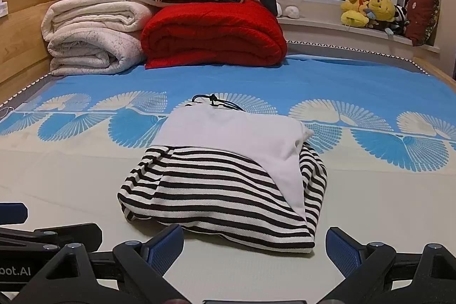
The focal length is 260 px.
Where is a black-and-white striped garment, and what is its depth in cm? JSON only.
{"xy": [207, 191], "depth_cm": 35.0}
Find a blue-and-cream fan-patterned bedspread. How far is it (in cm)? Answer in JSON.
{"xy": [419, 170], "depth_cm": 49.3}
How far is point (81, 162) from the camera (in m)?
0.490
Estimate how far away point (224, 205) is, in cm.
34.2
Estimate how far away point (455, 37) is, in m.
1.085
